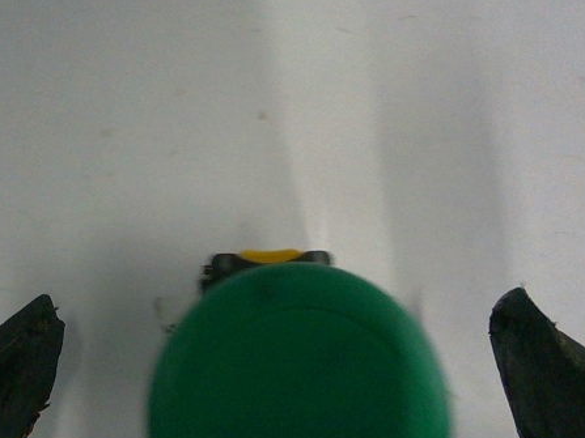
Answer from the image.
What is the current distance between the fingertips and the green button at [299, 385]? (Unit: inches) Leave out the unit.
1.2
